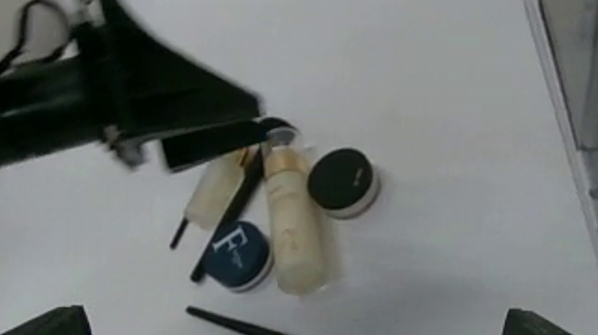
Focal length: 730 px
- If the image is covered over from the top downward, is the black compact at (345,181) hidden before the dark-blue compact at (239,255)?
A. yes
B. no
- A.
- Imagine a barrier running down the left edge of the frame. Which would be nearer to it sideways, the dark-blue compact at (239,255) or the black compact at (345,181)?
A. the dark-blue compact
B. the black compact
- A.
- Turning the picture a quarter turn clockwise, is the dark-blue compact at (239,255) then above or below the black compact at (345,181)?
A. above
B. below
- A.
